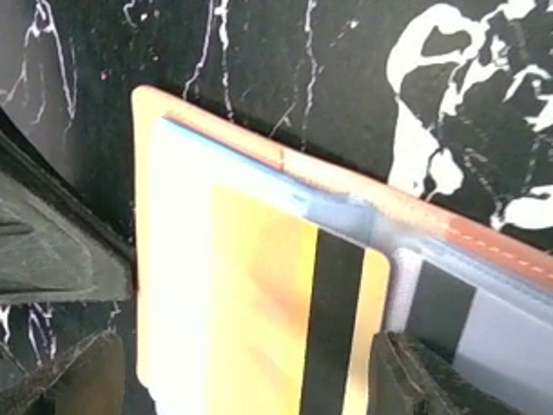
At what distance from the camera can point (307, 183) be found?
0.16 meters

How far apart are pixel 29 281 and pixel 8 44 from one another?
3.61 inches

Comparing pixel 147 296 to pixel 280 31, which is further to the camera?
pixel 147 296

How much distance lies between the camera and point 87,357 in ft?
0.41

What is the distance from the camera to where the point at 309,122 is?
0.538 ft

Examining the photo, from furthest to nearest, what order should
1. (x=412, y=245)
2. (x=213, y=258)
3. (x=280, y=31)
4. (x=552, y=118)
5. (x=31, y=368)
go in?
(x=31, y=368)
(x=213, y=258)
(x=280, y=31)
(x=412, y=245)
(x=552, y=118)

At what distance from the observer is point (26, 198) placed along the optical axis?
0.21 meters

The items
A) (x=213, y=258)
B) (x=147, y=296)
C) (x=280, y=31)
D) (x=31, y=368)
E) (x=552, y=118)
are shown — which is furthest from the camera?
(x=31, y=368)

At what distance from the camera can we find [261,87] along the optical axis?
0.17m

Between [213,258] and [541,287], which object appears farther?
[213,258]

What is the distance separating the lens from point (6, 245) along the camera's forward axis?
21.9 centimetres

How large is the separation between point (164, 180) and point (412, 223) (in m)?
0.08

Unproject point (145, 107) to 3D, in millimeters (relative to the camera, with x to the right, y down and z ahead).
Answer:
(-36, -27, 199)

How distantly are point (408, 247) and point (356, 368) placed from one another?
3.3 cm

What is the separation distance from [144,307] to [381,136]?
0.333 feet

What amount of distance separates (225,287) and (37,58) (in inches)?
4.59

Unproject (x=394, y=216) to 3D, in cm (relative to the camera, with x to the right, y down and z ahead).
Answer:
(2.4, 0.2, 14.7)

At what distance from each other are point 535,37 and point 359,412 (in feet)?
0.29

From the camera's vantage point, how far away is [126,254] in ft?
0.73

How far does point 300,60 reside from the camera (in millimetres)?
161

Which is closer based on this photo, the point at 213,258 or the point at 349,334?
the point at 349,334

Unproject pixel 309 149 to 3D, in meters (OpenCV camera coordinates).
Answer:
(0.008, -0.013, 0.166)

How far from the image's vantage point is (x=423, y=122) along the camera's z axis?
142 millimetres
